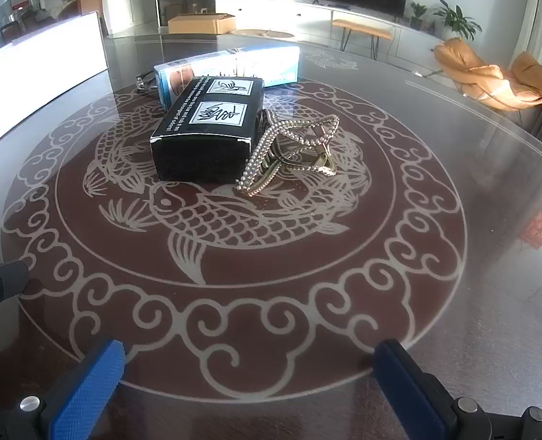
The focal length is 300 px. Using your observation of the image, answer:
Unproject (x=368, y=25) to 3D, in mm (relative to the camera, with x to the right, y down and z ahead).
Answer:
(887, -1752, 2102)

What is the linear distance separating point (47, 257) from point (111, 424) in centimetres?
10.2

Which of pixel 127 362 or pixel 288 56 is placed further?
pixel 288 56

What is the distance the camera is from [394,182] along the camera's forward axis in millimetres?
192

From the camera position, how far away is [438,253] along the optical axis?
5.97 inches

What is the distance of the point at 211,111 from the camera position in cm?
16.9

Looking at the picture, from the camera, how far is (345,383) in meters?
0.102

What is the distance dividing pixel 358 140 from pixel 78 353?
0.765 feet

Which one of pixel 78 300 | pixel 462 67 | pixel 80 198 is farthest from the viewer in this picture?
pixel 462 67

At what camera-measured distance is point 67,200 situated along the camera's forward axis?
162 mm

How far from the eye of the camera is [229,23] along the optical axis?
2430mm

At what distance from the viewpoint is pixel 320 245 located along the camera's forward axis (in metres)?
0.149

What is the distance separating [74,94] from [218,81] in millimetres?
237

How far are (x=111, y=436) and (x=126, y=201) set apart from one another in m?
0.130

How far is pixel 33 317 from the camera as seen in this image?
0.347 ft

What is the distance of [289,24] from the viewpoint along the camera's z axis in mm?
2405

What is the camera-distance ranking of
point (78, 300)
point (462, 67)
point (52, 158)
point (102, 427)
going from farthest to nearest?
point (462, 67) → point (52, 158) → point (78, 300) → point (102, 427)

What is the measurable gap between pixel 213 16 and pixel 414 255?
3098mm

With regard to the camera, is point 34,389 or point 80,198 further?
point 80,198

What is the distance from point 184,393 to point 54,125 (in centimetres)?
29.5

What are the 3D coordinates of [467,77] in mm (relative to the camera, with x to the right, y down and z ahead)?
(1157, -869, 1293)

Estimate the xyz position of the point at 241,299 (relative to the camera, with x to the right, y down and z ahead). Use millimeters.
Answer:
(-13, 35, 125)

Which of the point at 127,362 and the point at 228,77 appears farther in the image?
the point at 228,77
